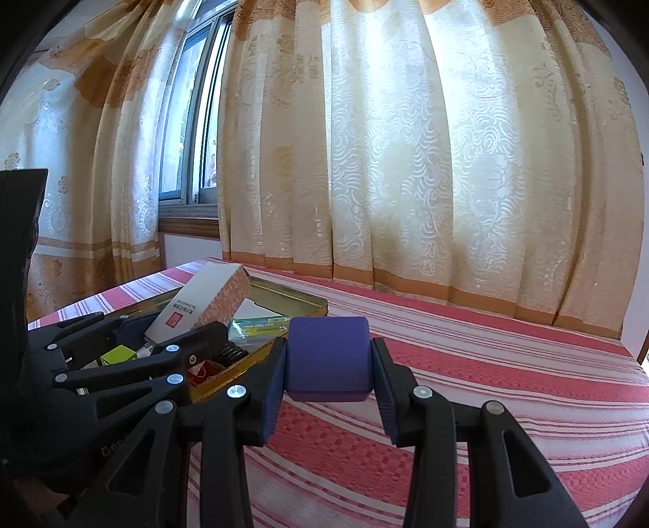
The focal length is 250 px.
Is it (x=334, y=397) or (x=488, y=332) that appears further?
(x=488, y=332)

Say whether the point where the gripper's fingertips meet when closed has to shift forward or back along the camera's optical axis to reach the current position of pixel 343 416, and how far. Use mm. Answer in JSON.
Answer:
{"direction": "forward", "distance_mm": 73}

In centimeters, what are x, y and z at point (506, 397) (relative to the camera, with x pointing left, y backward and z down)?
(-20.3, -20.6, 13.3)

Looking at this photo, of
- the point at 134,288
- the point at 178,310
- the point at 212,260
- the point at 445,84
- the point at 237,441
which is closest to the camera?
the point at 237,441

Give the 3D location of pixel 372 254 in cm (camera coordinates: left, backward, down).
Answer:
(-9.4, -50.9, -5.2)

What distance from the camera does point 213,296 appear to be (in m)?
0.143

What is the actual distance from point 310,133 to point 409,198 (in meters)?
0.238

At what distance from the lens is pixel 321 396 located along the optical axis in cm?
10.0

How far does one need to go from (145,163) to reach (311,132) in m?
0.701

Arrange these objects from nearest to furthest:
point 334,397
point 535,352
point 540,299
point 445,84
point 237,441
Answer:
point 237,441, point 334,397, point 535,352, point 445,84, point 540,299

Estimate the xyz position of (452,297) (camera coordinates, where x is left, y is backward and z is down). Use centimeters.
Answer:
(-25.0, -45.4, 3.3)

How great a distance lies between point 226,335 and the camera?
14.5 cm

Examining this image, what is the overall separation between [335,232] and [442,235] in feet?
0.691

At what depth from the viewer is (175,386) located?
0.242 feet

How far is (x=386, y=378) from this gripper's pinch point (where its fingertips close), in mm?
48

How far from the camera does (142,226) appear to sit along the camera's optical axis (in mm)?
745

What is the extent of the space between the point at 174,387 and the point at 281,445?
13.2cm

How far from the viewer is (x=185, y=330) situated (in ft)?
0.414

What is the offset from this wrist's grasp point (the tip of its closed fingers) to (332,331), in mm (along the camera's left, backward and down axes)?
(-1, 12, -12)

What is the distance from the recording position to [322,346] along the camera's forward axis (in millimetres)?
112

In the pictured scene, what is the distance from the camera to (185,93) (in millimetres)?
751

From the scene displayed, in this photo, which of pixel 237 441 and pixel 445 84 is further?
pixel 445 84

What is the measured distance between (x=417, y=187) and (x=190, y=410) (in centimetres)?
44.3

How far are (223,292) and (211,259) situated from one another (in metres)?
0.579

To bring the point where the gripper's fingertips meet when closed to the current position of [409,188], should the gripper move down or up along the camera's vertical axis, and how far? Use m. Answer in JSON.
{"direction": "up", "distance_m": 0.204}

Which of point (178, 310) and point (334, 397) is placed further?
point (178, 310)

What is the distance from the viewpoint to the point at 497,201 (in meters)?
0.348
